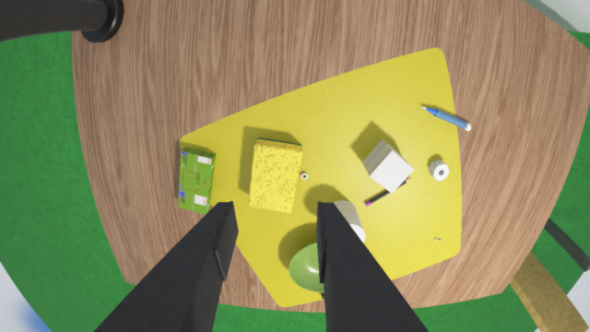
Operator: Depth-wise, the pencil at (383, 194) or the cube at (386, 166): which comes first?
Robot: cube
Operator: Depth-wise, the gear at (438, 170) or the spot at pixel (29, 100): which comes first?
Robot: gear at (438, 170)
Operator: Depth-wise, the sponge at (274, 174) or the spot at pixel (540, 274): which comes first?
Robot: sponge at (274, 174)
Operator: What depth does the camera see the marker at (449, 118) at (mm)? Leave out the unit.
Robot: 356
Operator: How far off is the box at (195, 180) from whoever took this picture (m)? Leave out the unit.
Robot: 0.394
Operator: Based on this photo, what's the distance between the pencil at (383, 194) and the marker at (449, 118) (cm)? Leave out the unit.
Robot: 16.5
